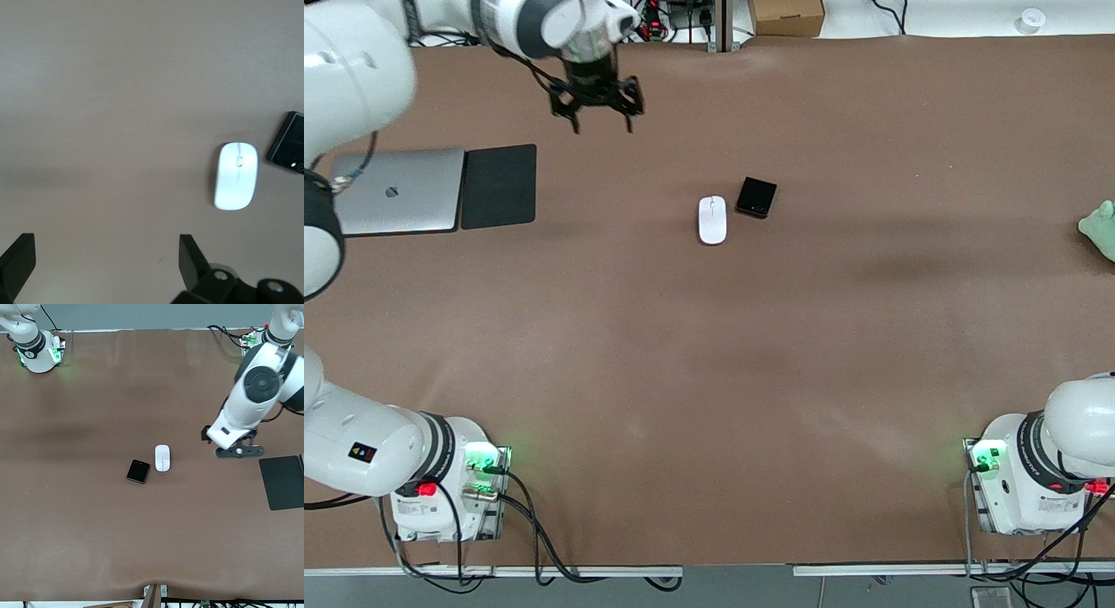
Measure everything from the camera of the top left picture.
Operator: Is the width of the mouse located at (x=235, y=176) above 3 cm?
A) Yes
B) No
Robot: A)
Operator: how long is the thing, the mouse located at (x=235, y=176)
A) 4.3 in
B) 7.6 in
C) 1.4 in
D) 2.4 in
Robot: A)
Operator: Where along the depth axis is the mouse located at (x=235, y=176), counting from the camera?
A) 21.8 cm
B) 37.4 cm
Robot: B)
